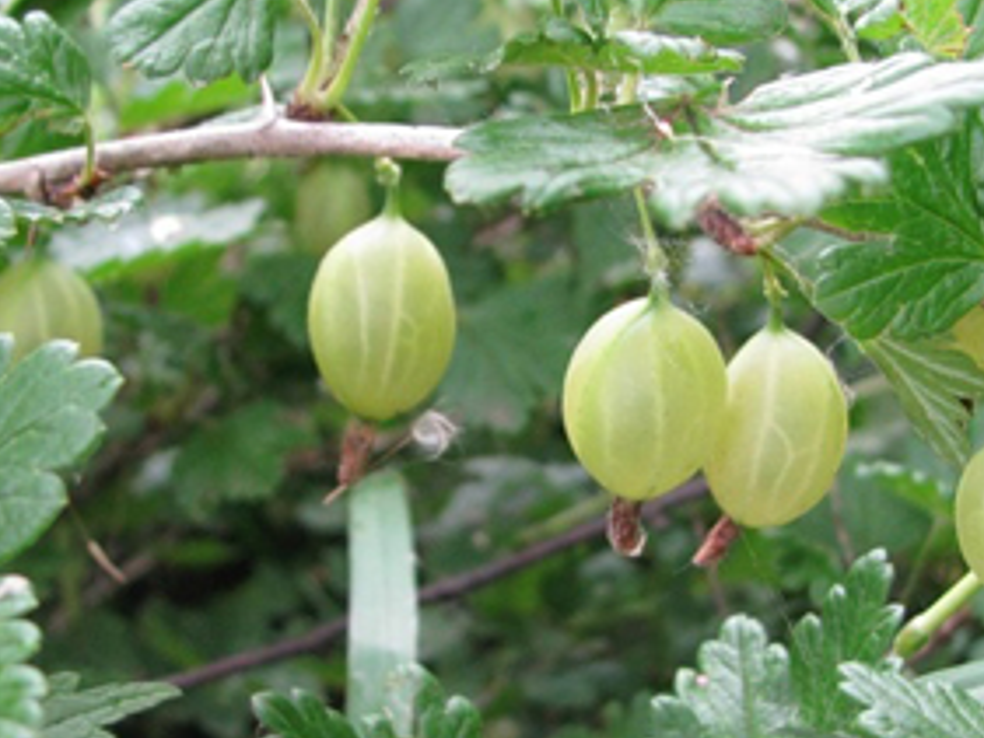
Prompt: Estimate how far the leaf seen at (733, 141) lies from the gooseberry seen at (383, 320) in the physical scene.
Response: About 5.0 cm.

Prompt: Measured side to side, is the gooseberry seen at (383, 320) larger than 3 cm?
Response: No.

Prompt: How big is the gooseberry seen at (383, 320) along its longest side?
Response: About 2.0 cm.

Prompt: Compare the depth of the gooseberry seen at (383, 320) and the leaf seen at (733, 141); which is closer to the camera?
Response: The leaf.

